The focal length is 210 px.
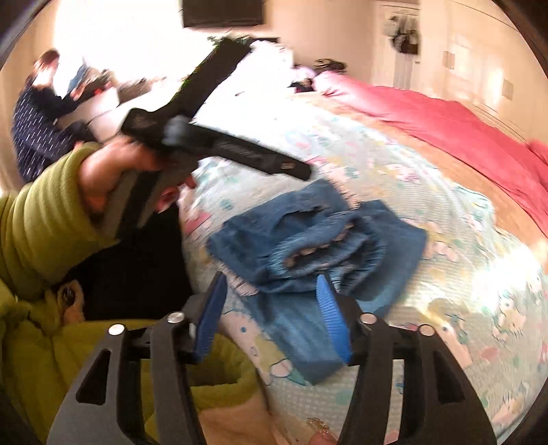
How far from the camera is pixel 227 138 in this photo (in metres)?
0.131

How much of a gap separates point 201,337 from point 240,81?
177.1 centimetres

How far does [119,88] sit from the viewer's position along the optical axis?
40.38 inches

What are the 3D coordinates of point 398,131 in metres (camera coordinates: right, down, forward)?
(0.454, -0.338, 0.598)

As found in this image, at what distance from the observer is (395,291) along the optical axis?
0.616 ft

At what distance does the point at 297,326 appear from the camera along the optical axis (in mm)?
180

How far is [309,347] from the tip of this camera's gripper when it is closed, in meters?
0.085

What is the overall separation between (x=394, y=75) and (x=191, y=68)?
2939 mm

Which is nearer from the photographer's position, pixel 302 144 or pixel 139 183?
pixel 139 183

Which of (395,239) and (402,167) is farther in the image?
(402,167)

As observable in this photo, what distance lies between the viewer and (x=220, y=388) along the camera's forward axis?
14.9cm

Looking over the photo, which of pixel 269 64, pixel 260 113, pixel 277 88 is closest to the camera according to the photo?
pixel 260 113

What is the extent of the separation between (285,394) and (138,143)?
25.1 centimetres

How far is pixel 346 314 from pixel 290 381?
0.138 meters

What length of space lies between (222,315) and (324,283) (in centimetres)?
16.2

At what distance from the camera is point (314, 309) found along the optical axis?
190 millimetres

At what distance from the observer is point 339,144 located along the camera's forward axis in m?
0.477

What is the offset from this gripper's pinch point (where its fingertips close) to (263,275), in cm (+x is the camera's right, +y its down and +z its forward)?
(-0.9, 1.2, 7.1)

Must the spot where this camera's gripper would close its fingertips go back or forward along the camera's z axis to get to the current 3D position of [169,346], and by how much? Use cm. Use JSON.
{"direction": "back", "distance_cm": 7.2}

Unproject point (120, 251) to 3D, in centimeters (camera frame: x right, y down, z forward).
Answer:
(-19.6, 3.3, 22.1)

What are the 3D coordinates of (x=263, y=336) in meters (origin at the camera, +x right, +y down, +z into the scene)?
(-0.008, 0.111, 0.191)

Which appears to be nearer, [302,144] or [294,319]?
[294,319]

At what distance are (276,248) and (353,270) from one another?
7.9cm

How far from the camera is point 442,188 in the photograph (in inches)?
13.47

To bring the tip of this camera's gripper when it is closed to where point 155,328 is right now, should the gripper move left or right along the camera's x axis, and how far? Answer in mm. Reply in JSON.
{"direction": "left", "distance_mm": 45}

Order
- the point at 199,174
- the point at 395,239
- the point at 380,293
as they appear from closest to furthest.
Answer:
the point at 380,293
the point at 395,239
the point at 199,174

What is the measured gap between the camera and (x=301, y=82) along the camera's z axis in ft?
5.231
